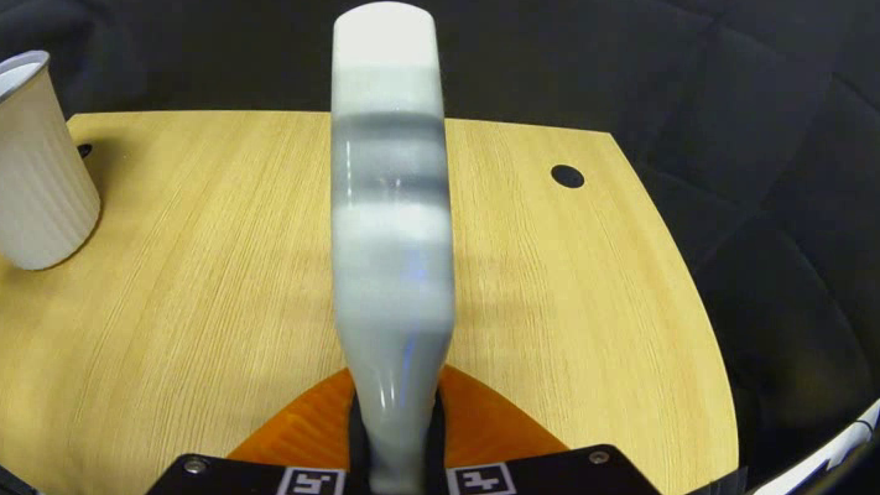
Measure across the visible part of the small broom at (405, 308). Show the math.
Real size ~ 3.5 cm
Edge pixels: (335, 311), (455, 306)
Size in the image = sqrt((455 - 335)**2 + (311 - 306)**2) = 120 px
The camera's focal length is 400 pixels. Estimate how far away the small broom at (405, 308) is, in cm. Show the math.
Distance = focal length * real size / size in the image = 400 * 3.5 / 120 = 11.7 cm
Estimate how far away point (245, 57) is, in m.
0.58
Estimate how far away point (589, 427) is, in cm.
26.2
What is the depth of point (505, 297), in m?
0.38
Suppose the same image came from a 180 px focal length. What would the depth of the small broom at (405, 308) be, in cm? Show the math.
Distance = focal length * real size / size in the image = 180 * 3.5 / 120 = 5.2 cm
